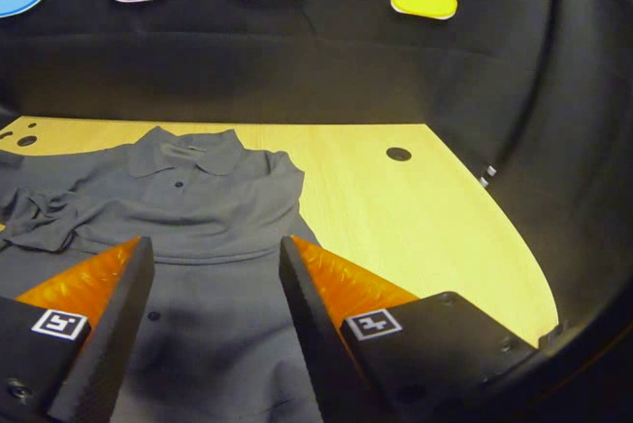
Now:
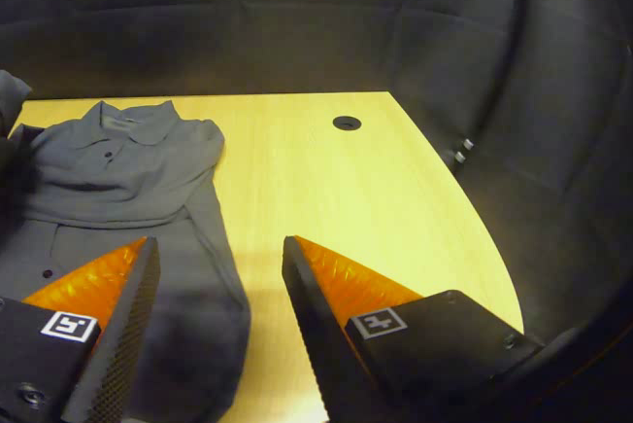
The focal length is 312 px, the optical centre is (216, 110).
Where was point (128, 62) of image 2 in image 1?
[190, 87]
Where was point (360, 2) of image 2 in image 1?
[417, 43]
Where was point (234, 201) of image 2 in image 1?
[324, 234]
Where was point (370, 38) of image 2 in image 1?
[420, 76]
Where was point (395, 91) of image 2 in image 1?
[432, 124]
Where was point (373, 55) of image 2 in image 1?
[419, 91]
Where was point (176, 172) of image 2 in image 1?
[266, 206]
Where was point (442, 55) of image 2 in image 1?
[476, 92]
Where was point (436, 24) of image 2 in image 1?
[474, 65]
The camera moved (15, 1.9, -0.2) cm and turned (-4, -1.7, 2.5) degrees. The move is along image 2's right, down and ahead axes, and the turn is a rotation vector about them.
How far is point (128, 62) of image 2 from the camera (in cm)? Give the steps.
Match in image 1: (190, 87)
Lens distortion: too large to triangulate
Estimated depth ≈ 64.6 cm
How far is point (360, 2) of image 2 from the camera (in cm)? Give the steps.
Match in image 1: (417, 43)
Lens distortion: too large to triangulate
Estimated depth ≈ 51.1 cm
